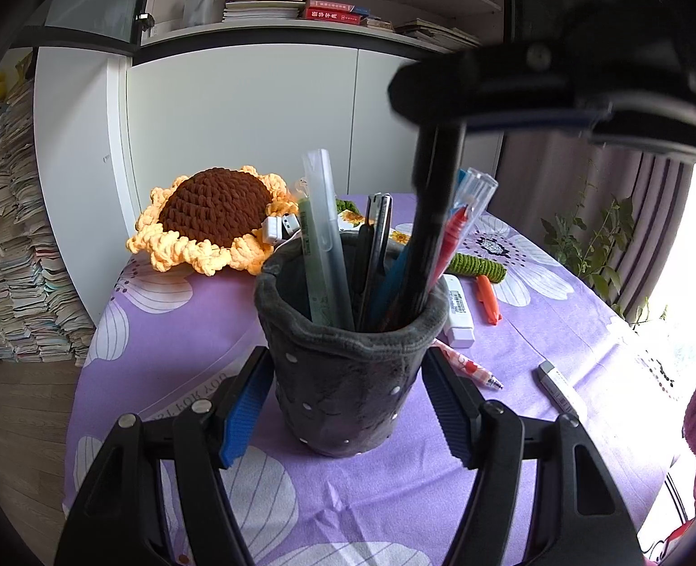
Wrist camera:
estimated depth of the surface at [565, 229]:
47.8 centimeters
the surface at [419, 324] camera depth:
8.6 centimeters
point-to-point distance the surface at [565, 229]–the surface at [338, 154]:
56.8 centimeters
